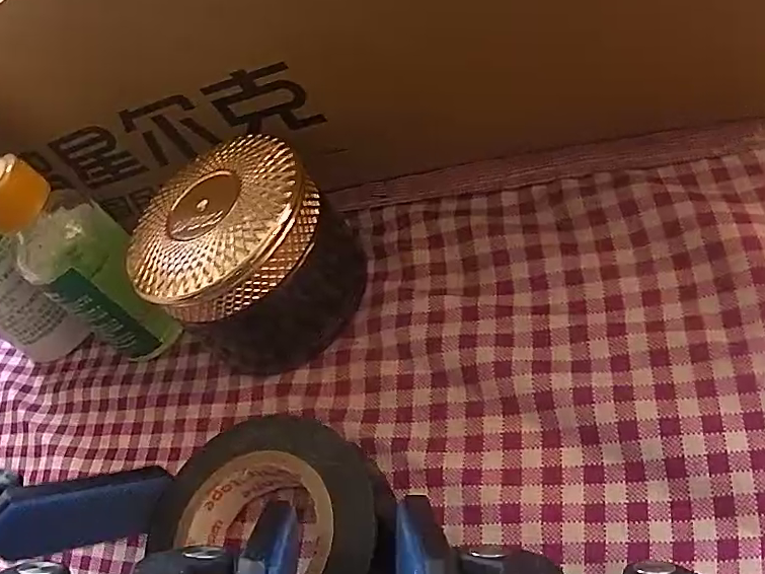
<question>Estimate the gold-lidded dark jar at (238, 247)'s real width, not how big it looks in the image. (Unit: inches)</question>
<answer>Close to 1.9 in.</answer>
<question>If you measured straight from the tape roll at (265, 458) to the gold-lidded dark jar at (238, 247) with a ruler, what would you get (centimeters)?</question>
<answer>They're about 5.4 cm apart.</answer>
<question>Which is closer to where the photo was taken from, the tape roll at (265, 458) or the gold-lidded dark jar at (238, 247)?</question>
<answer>The tape roll.</answer>
